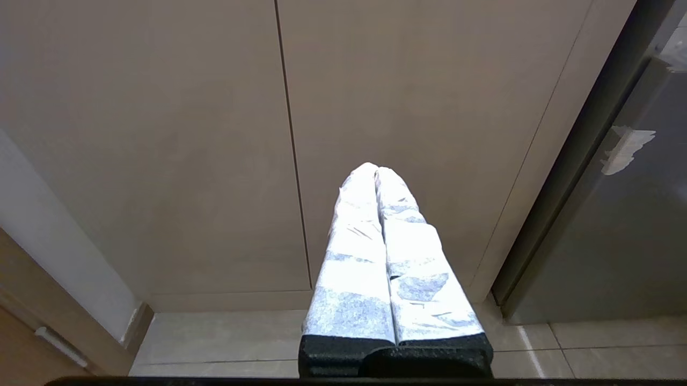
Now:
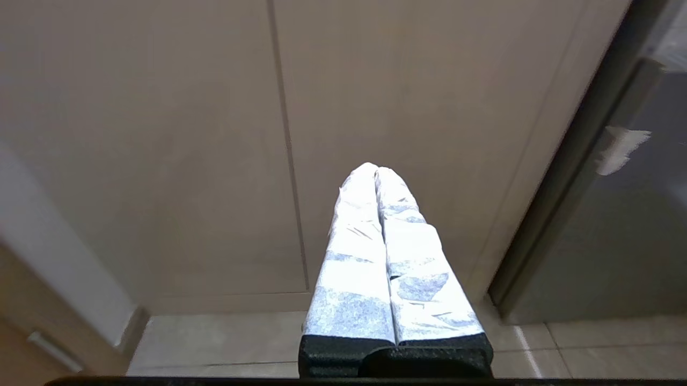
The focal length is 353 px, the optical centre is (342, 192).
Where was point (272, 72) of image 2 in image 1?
[277, 70]
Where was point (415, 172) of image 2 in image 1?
[418, 171]
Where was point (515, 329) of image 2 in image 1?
[518, 329]
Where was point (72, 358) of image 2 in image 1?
[77, 354]
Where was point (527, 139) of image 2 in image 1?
[531, 139]
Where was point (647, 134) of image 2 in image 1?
[652, 134]
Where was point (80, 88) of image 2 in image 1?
[87, 85]
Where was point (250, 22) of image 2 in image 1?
[256, 20]
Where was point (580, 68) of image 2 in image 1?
[586, 67]
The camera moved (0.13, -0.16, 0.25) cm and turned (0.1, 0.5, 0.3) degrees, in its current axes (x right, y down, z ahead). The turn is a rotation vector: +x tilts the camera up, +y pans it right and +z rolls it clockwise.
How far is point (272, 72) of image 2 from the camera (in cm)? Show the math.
In image 1: (277, 70)
Lens distortion: small
Without the rotation = (277, 70) rotated by (-0.1, -0.5, -0.3) degrees = (273, 71)
Shift in x = 273 - 272 = 1 px, too small to triangulate
Depth by eye ≈ 56.8 cm
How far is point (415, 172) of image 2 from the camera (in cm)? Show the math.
In image 1: (418, 171)
Lens distortion: small
Without the rotation = (418, 171) rotated by (-0.1, -0.5, -0.3) degrees = (415, 171)
Shift in y = 171 - 172 = -1 px, too small to triangulate
Depth by eye ≈ 73.1 cm
